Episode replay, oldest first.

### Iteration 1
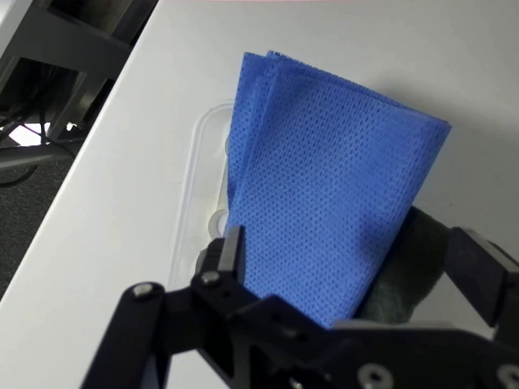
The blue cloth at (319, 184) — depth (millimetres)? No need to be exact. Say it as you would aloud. two hundred thirty-four millimetres
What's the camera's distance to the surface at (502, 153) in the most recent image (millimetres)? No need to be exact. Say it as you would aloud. two hundred eighty-nine millimetres
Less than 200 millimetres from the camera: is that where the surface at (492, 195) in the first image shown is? no

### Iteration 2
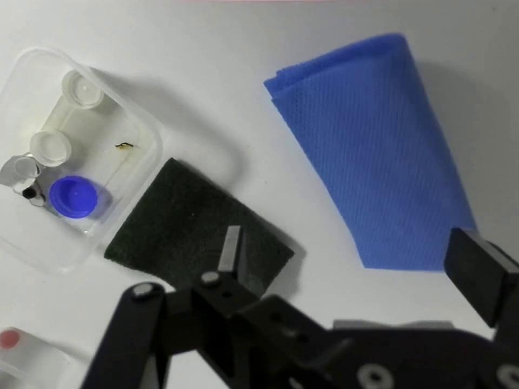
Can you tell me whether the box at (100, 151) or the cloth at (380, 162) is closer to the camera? the cloth
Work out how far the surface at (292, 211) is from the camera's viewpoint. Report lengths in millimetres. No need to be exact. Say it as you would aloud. three hundred sixty-nine millimetres
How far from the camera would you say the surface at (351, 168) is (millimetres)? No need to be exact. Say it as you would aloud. three hundred two millimetres
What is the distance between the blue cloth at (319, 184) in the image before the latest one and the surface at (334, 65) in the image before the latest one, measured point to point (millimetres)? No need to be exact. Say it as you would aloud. one hundred five millimetres
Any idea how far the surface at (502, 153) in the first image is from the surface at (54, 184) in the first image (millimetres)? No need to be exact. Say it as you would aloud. one thousand two hundred twenty-six millimetres
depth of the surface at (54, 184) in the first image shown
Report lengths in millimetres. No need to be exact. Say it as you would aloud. one thousand two hundred twenty-one millimetres
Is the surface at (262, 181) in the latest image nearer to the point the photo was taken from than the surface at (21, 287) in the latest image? yes
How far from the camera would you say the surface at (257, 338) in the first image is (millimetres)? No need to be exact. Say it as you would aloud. eighty-nine millimetres
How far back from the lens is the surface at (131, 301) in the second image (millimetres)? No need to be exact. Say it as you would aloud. one hundred eight millimetres
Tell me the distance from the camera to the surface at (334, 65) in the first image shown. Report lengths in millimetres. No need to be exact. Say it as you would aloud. two hundred eighty-seven millimetres
